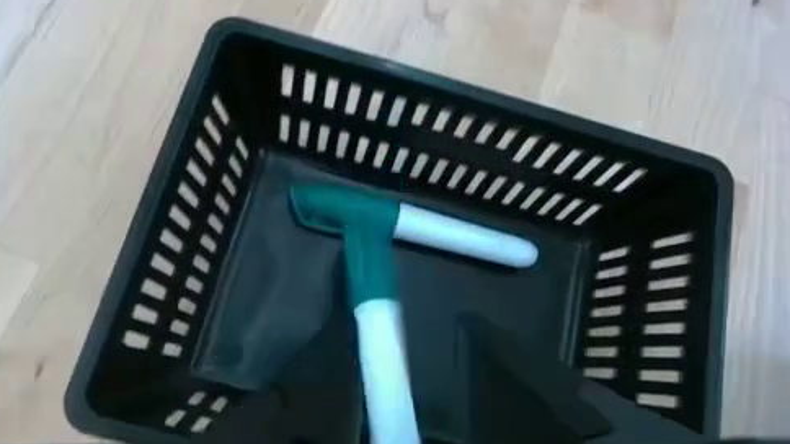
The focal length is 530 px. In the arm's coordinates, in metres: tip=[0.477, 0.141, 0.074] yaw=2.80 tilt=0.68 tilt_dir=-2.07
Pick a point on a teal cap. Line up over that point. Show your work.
Teal cap: pixel (369, 265)
Going straight down, the gripper lands at: (376, 347)
Offset right in the picture ≈ 0.000 m
Offset up in the picture ≈ 0.027 m
Picture right, in the arm's axes = (cos(yaw), sin(yaw)) = (cos(2.80), sin(2.80)) = (-0.942, 0.335)
Picture up, in the arm's axes = (-sin(yaw), cos(yaw)) = (-0.335, -0.942)
Move = offset right × picture right + offset up × picture up = 0.000 × (-0.942, 0.335) + 0.027 × (-0.335, -0.942) = (-0.009, -0.025) m
Goal = tip + move = (0.477, 0.141) + (-0.009, -0.025) = (0.468, 0.116) m
Length of the move = √((-0.009)² + (-0.025)²) = 0.027 m
Lined up to begin with (within 0.02 m)? 0.027 ≥ 0.02, so no
